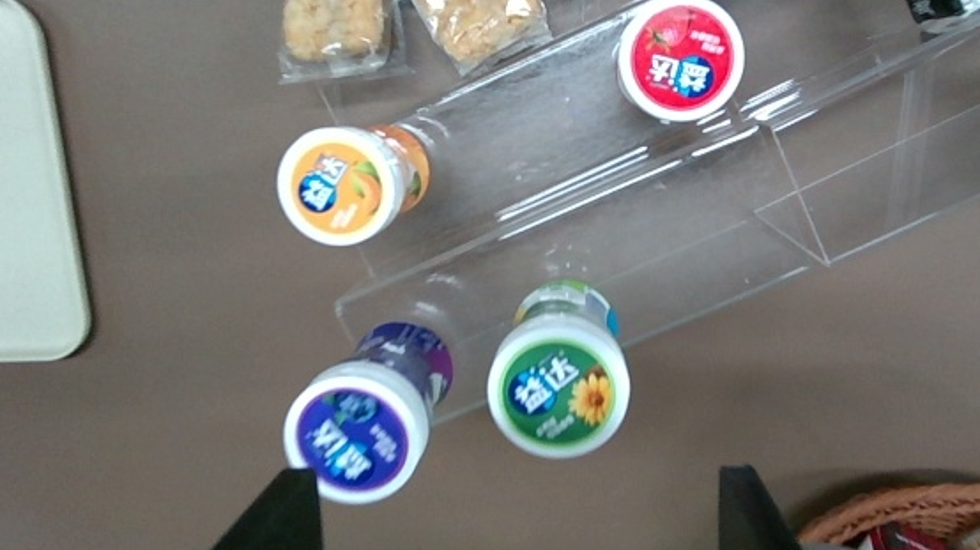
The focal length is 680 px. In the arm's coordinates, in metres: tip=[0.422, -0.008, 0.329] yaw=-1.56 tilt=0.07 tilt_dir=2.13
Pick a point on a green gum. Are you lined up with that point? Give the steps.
Green gum: pixel (558, 384)
Spot straight below the gripper: (560, 332)
Error right in the image ~ -0.001 m
Error up in the image ~ -0.020 m
Image right, in the arm's axes = (cos(yaw), sin(yaw)) = (cos(-1.56), sin(-1.56)) = (0.011, -1.000)
Image up, in the arm's axes = (-sin(yaw), cos(yaw)) = (1.000, 0.011)
Move = error right * image right + error up * image up = -0.001 * (0.011, -1.000) + (-0.020) * (1.000, 0.011) = (-0.020, 0.001) m
Target = tip + move = (0.422, -0.008) + (-0.020, 0.001) = (0.402, -0.007) m
Distance to move = sqrt((-0.020)**2 + 0.001**2) = 0.02002 m
Lined up (within 0.02 m)? 0.02002 >= 0.02, so no
